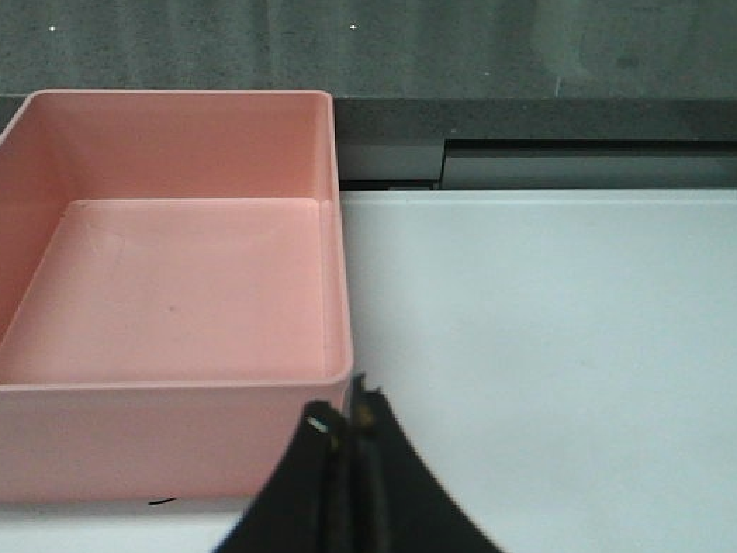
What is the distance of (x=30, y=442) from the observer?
0.34 metres

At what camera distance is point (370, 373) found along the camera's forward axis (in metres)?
0.47

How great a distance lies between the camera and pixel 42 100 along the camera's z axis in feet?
1.76

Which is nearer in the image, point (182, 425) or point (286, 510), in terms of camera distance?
point (286, 510)

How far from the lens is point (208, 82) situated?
58.8 cm

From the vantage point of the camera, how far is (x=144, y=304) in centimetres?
50.0

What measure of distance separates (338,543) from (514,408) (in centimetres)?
37.6

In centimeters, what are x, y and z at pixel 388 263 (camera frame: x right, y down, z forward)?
(1.6, -1.0, 55.7)

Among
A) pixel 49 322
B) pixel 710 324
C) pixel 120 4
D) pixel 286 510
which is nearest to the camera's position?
pixel 286 510

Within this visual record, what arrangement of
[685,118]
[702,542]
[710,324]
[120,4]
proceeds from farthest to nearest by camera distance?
1. [120,4]
2. [685,118]
3. [710,324]
4. [702,542]

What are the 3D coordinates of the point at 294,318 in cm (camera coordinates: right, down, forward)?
(-5.3, 3.0, 49.8)

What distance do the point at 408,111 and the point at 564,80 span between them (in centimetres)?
14.6

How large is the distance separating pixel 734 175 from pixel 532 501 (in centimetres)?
42.0

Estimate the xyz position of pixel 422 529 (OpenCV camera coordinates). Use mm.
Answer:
(6, 27, 76)

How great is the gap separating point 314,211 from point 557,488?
0.31 meters

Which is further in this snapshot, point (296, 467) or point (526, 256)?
point (526, 256)

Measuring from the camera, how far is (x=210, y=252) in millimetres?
552

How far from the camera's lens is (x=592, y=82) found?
0.62 metres

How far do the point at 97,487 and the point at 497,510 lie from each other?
218 mm

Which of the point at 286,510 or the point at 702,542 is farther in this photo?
the point at 702,542

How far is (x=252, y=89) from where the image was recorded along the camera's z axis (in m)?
0.59

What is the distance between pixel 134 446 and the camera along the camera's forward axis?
0.34m

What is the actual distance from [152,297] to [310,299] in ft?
0.38
